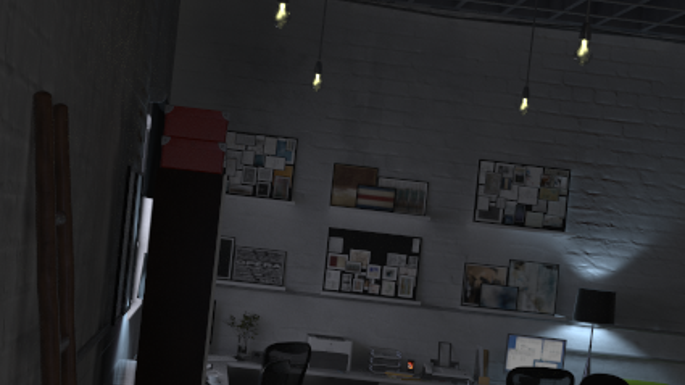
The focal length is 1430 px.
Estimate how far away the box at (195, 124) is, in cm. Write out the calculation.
Endpoints: (164, 122), (227, 128)
True span ≈ 26.4 cm
Span in the image = √((227 - 164)² + (128 - 122)²) = 63 px
Depth = focal length × true span / span in the image = 1430 × 26.4 / 63 = 599.2 cm
